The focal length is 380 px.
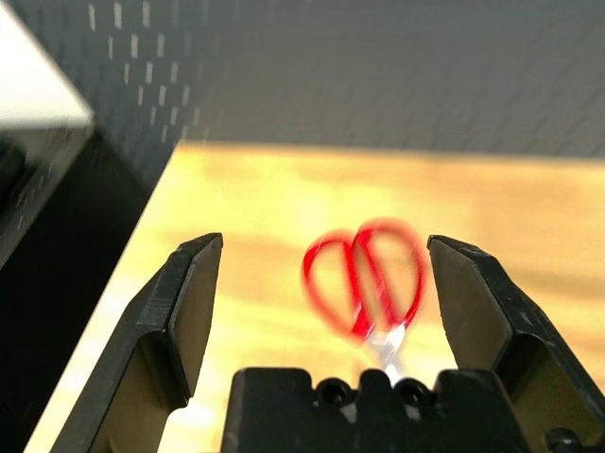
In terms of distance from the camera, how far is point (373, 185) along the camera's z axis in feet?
1.091

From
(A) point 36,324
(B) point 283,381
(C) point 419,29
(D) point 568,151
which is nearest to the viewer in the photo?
(B) point 283,381

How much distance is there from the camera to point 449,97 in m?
0.268

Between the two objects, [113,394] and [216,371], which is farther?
[216,371]

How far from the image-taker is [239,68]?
28.5 cm

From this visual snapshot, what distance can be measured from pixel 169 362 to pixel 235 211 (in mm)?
268

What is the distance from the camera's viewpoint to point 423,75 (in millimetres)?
257

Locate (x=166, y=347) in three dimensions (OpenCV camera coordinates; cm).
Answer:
(-2.8, 2.6, 7.8)

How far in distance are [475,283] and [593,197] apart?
27.1 centimetres

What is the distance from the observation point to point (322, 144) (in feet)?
1.096

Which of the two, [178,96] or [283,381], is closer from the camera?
[283,381]

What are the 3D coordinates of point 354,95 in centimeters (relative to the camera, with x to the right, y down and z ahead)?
(4.3, -10.0, 28.4)

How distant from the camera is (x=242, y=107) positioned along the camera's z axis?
0.317 m

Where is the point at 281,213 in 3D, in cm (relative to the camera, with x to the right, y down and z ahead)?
(-1.6, -1.1, 33.2)

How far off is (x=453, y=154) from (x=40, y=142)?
67.2 centimetres

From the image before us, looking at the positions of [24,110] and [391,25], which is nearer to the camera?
[391,25]

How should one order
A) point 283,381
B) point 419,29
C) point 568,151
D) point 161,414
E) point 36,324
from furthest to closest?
point 36,324
point 568,151
point 419,29
point 161,414
point 283,381

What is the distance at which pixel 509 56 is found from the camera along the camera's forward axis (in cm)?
23.4

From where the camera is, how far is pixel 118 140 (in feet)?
1.285

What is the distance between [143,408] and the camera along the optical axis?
73 millimetres

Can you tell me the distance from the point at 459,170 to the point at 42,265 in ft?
1.857

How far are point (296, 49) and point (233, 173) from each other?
145 mm

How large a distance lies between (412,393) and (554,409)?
3.0 centimetres
